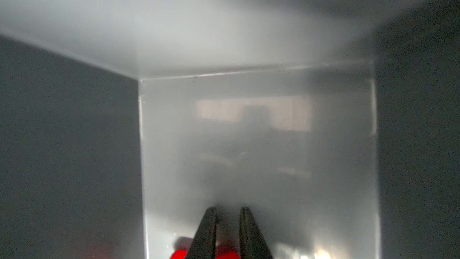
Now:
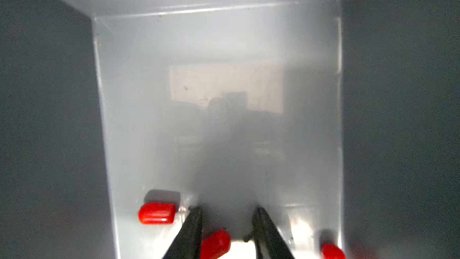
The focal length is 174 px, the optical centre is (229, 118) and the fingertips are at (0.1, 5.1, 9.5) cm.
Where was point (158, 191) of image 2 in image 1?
[187, 239]
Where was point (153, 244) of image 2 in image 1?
out of view
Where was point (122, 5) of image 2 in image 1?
[164, 69]
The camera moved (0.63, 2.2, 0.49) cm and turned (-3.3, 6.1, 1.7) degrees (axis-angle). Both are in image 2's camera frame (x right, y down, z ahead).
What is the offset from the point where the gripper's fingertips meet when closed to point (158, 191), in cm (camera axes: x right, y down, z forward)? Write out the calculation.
Same point in image 1: (187, 239)
Lens distortion: small
With the camera's turn undone = (187, 239) rotated by (3.3, -6.1, -1.7) degrees = (172, 229)
Disparity in y = 229 - 191 = 38 px
Pixels from centre = 229 - 118 = 111 px
Depth = (focal length × move down - pixels from centre × move ahead) / disparity = (174 × 2.2 - 111 × 0.49) / 38 = (382.8 - 54.39) / 38 = 328.41 / 38 = 8.6 cm
Right of the camera ≈ -3.5 cm
Down from the camera ≈ 3.4 cm
Offset = (right, down, depth) - fingertips = (-3.5, 3.4, 8.6) - (0.1, 5.1, 9.5) = (-3.6, -1.7, -0.9) cm
Between the fingers? no
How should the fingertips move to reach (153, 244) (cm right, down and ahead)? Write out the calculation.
Same point in image 1: out of view, so can't triangulate
Estimated depth ≈ 9.6 cm
Right of the camera ≈ -4.2 cm
Down from the camera ≈ 6.5 cm
Offset = (right, down, depth) - fingertips = (-4.2, 6.5, 9.6) - (0.1, 5.1, 9.5) = (-4.3, 1.4, 0.1) cm
Between the fingers? maybe
